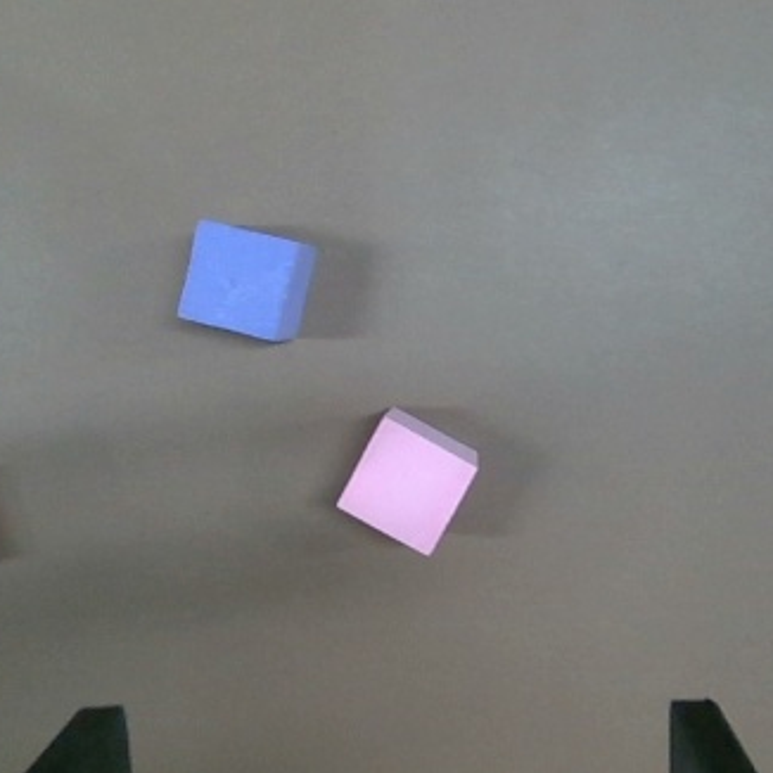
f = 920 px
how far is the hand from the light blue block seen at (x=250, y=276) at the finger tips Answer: About 392 mm straight-line.
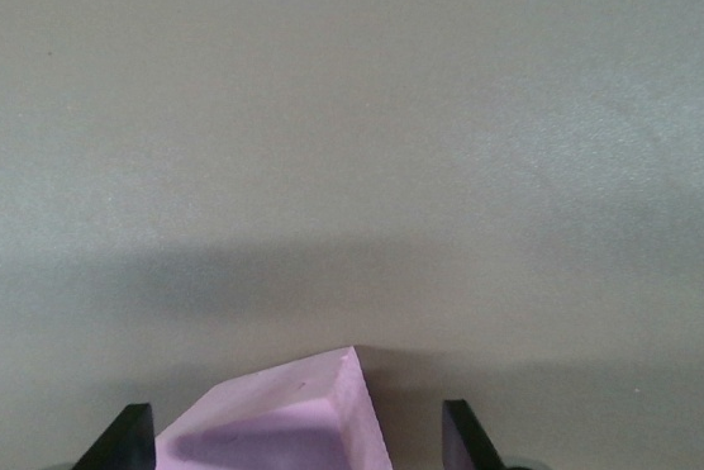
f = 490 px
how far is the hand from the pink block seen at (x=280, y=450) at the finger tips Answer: About 24 mm straight-line.
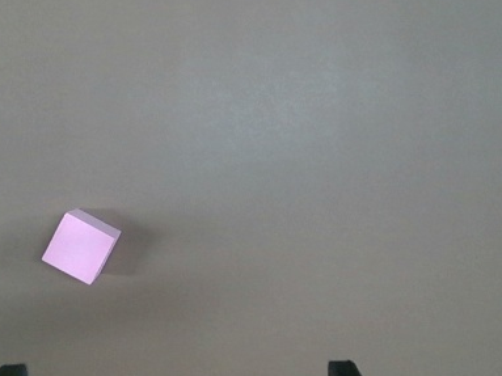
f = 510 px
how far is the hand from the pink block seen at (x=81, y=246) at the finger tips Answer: About 426 mm straight-line.
